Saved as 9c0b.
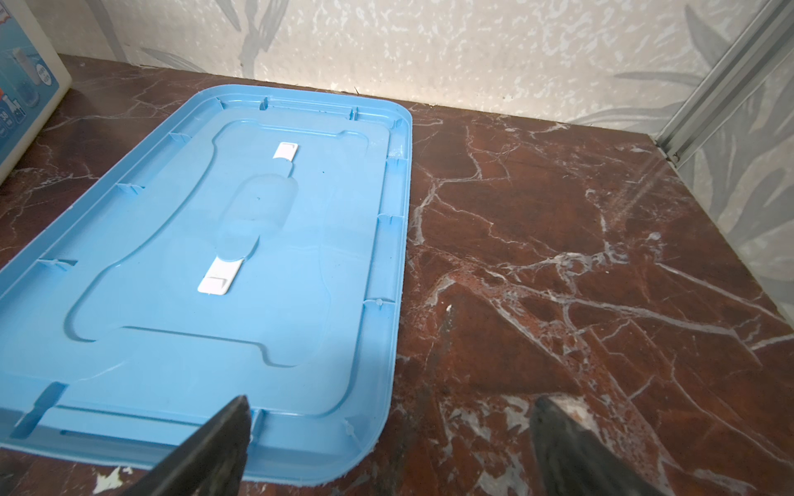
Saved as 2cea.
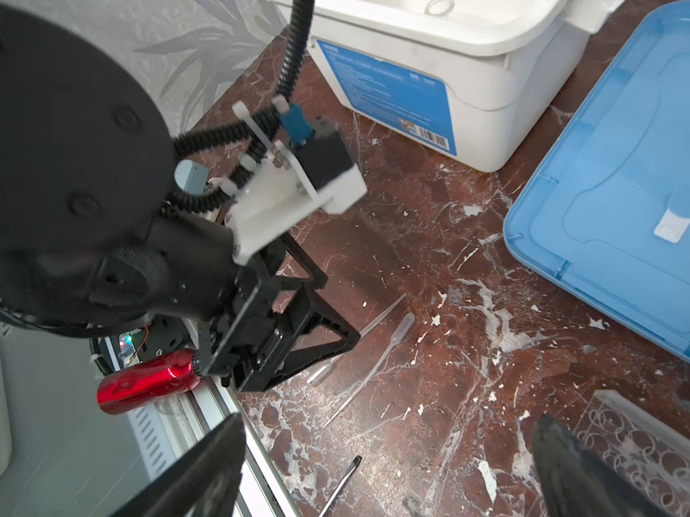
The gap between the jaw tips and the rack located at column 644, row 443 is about 248 mm.
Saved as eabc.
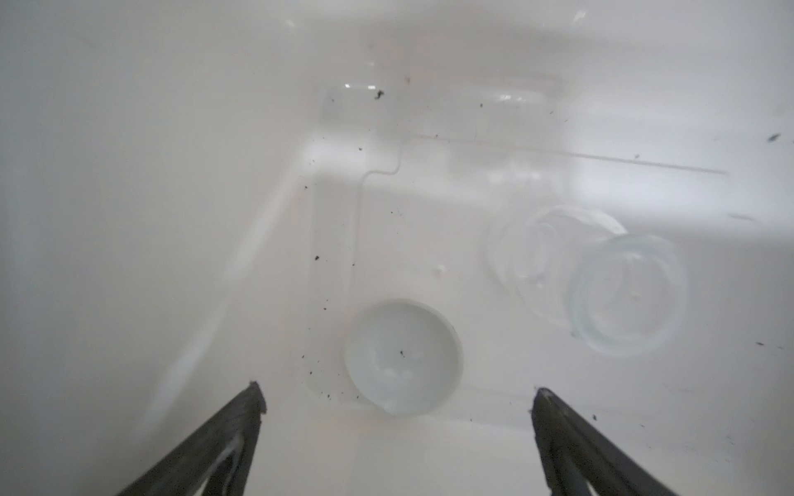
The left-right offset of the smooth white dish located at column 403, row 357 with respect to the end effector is 7 mm to the right.
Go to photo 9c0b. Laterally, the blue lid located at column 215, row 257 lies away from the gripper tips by 121 mm to the left.
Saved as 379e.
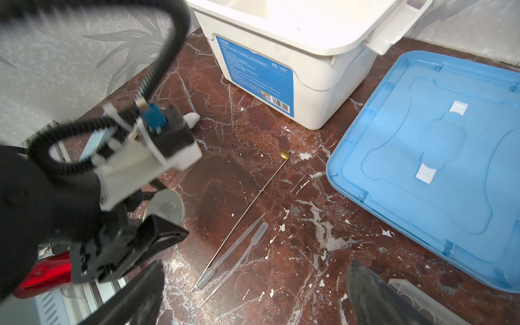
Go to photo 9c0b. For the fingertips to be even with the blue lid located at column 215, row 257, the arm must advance 117 mm.
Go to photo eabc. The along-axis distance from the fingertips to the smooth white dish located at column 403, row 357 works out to 65 mm.
